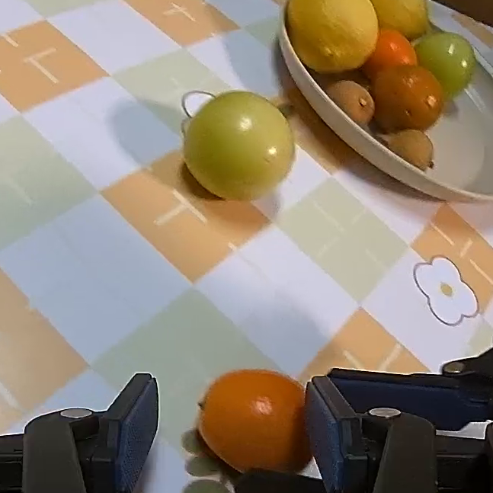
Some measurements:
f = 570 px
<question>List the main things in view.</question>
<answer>Fruit, a plate, a patterned tablecloth, gripper fingers</answer>
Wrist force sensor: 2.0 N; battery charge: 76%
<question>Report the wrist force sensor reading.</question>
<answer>The wrist force sensor reads 2.0 N.</answer>
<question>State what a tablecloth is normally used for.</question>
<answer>Covering and protecting a table</answer>
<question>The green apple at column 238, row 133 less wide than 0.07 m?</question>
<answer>yes</answer>
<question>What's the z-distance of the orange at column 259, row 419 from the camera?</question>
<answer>0.164 m</answer>
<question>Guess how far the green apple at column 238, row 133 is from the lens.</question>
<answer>0.227 m</answer>
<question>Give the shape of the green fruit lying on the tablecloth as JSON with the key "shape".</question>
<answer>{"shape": "round"}</answer>
